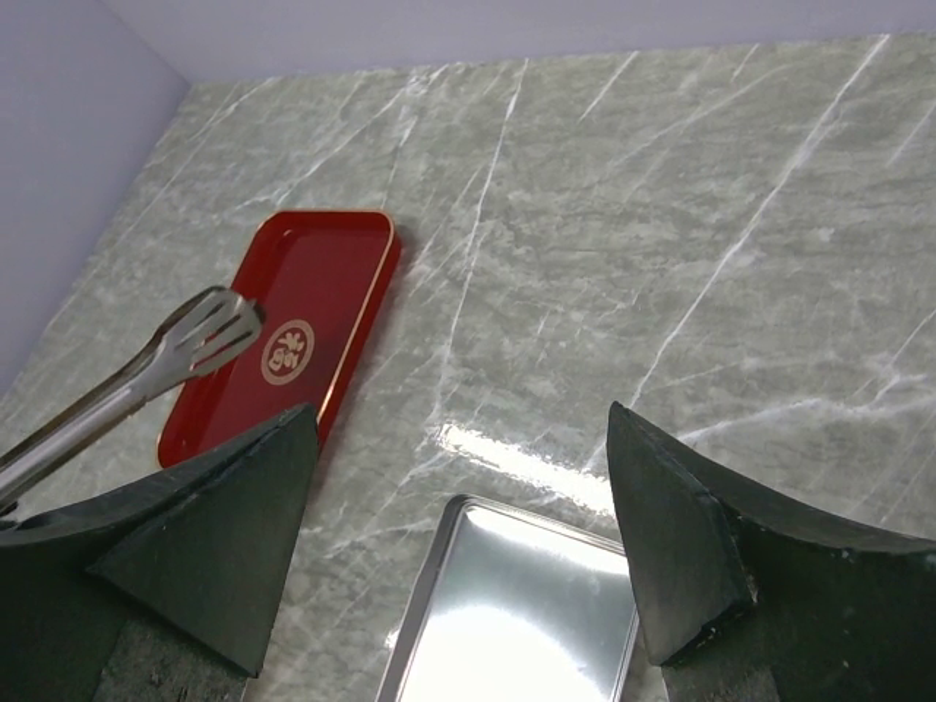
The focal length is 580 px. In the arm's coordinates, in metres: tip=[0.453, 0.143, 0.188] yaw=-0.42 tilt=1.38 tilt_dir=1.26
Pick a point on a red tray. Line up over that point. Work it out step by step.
Red tray: pixel (316, 269)
Going straight down, the gripper lands at: (636, 526)
Offset right in the image ~ -0.239 m
Offset up in the image ~ 0.225 m
Image right, in the arm's axes = (cos(yaw), sin(yaw)) = (cos(-0.42), sin(-0.42)) = (0.913, -0.408)
Image up, in the arm's axes = (-sin(yaw), cos(yaw)) = (0.408, 0.913)
Move = offset right * image right + offset up * image up = -0.239 * (0.913, -0.408) + 0.225 * (0.408, 0.913) = (-0.126, 0.303) m
Goal = tip + move = (0.453, 0.143) + (-0.126, 0.303) = (0.327, 0.446) m
Distance to move = sqrt((-0.126)**2 + 0.303**2) = 0.328 m
Lined up before moving (within 0.02 m)? 0.328 >= 0.02, so no
